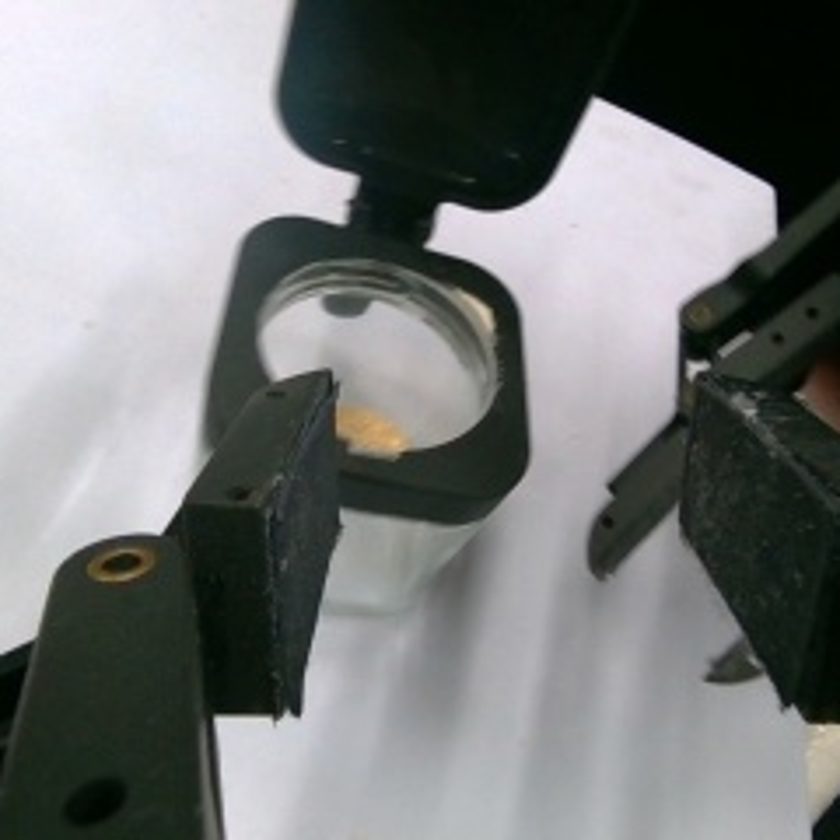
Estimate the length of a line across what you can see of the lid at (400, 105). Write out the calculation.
True size ≈ 7.3 cm
Edges: (281, 105), (586, 105)
Size in pixels = 586 - 281 = 305 px
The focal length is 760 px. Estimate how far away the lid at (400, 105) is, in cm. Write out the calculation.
Distance = focal length × true size / size in pixels = 760 × 7.3 / 305 = 18.2 cm
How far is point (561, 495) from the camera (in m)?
0.278
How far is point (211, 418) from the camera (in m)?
0.157
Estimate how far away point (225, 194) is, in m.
0.303
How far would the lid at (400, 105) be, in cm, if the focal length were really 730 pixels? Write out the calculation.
Distance = focal length × true size / size in pixels = 730 × 7.3 / 305 = 17.5 cm
